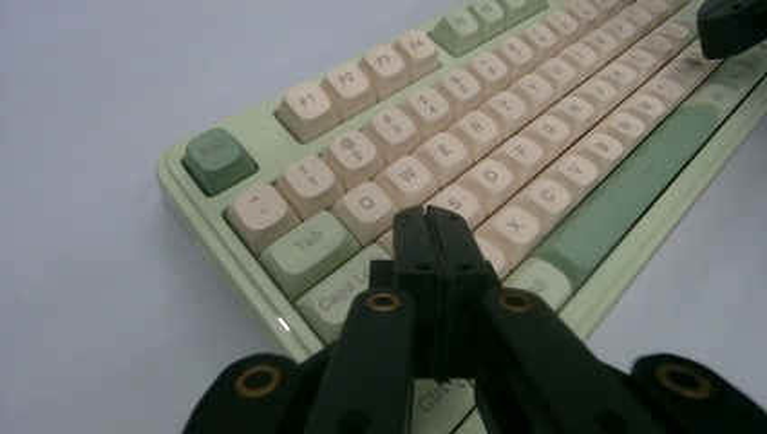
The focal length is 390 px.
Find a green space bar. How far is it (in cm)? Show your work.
Location: (568, 255)
Edges: (600, 186), (635, 221)
Size in pixels = √((635 − 600)² + (221 − 186)²) = 49 px
Physical size ≈ 1.7 cm
Distance = focal length × physical size / size in pixels = 390 × 1.7 / 49 = 13.5 cm
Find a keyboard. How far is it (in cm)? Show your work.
Location: (539, 116)
Edges: (165, 197), (731, 153)
Size in pixels = √((731 − 165)² + (197 − 153)²) = 568 px
Physical size ≈ 23.0 cm
Distance = focal length × physical size / size in pixels = 390 × 23.0 / 568 = 15.8 cm
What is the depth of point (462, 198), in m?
0.136
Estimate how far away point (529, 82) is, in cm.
17.0
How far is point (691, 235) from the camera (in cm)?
17.0
